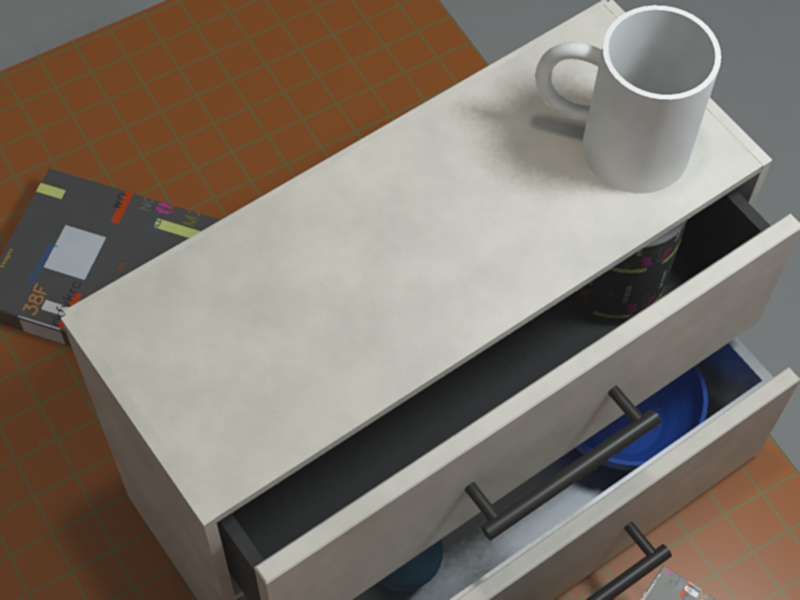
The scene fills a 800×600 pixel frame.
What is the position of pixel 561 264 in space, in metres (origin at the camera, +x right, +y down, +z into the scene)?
(0.098, -0.022, 0.920)

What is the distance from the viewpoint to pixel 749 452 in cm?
113.7

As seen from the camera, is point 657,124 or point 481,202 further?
point 481,202

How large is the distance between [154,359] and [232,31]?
1.808ft

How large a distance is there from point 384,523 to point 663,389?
0.367 meters

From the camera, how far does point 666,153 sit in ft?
2.984

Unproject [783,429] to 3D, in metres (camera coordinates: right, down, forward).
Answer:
(0.507, 0.171, 2.007)

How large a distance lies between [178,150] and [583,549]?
0.508m

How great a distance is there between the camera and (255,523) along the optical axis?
0.980m

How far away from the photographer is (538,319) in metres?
1.055

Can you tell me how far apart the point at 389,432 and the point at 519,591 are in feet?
0.447

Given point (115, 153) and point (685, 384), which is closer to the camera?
point (685, 384)

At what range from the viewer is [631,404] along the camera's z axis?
37.48 inches

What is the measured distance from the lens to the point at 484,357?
1.040 m

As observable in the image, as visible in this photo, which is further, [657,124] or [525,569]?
[525,569]

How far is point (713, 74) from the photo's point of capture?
34.21 inches

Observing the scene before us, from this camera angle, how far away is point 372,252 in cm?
92.2
